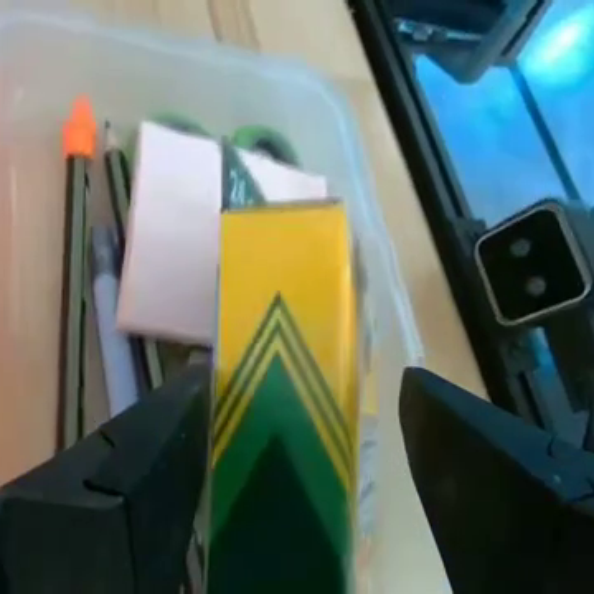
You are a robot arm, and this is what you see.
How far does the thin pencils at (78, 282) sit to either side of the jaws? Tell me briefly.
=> 2.6 inches left, roughly.
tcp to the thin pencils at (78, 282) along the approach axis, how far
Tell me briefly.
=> Around 2.4 inches forward.
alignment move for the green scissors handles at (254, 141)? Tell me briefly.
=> 0.5 inches left and 1.7 inches up in the gripper's frame.
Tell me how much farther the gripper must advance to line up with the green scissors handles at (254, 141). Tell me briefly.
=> 5.1 inches forward.
